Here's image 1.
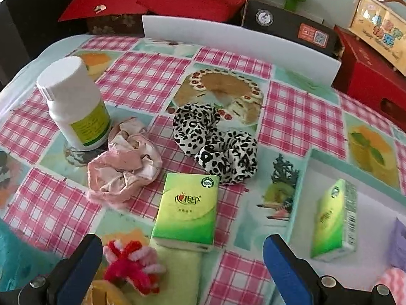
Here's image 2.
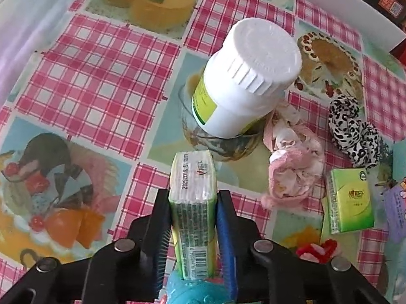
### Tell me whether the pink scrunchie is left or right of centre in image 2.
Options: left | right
right

